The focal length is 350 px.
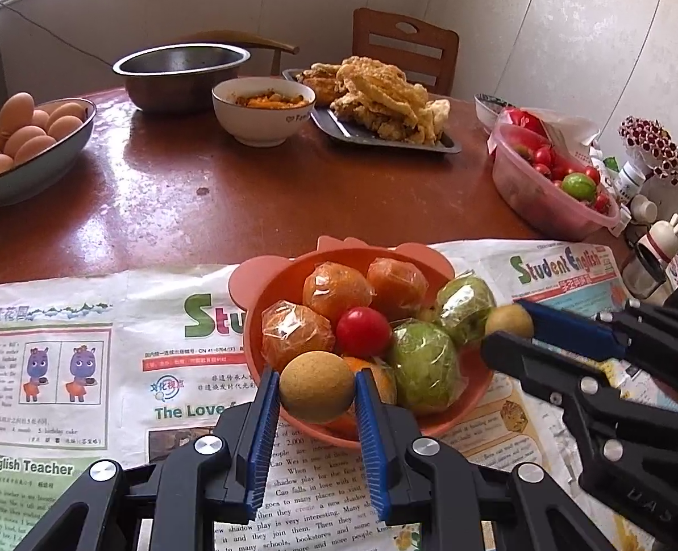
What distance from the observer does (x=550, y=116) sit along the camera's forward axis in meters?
0.44

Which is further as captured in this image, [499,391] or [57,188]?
[57,188]

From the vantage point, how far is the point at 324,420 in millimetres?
113

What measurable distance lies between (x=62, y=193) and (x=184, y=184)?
0.13 meters

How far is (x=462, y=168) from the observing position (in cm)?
44.4

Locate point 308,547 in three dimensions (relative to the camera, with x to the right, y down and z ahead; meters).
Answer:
(-0.012, 0.133, 0.133)

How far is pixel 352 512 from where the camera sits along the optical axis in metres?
0.15

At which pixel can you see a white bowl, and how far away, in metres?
[265,117], 0.317 metres

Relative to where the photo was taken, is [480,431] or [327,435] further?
[480,431]

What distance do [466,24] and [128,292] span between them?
1.35m

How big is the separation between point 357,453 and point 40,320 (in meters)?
0.22

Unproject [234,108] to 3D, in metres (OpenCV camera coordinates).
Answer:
(-0.100, -0.166, 0.308)

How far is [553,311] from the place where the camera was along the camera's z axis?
0.450 ft

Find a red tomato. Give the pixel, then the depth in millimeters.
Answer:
(362, 330), 184 millimeters

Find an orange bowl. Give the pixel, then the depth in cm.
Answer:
(285, 279), 21.3 cm

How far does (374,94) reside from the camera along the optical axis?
0.41 meters

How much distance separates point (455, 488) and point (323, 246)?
0.19 meters

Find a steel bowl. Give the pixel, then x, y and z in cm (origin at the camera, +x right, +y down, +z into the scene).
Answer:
(179,77), at (-17.8, -23.4, 33.0)

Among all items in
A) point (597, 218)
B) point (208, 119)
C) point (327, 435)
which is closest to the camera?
point (327, 435)

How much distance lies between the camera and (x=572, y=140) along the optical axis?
0.44m

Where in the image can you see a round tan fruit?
[317,398]

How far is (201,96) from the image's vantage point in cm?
36.7
